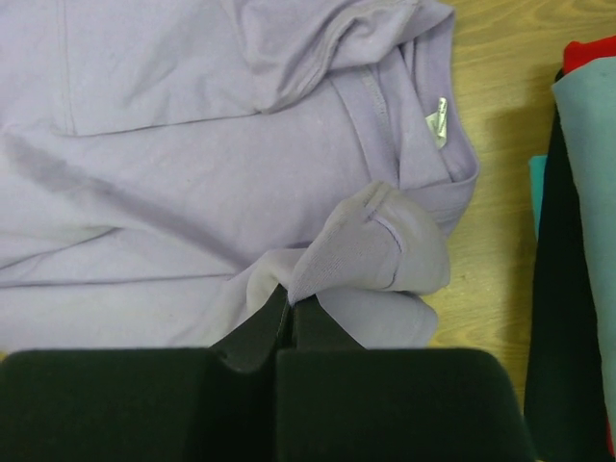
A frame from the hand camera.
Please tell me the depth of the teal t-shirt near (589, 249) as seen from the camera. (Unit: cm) 18.5 cm
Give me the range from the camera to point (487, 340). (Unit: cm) 28.0 cm
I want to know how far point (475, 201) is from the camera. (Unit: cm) 26.8 cm
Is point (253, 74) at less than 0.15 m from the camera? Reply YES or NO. NO
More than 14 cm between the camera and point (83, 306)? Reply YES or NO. YES
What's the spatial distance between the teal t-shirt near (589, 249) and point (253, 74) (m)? 0.242 m
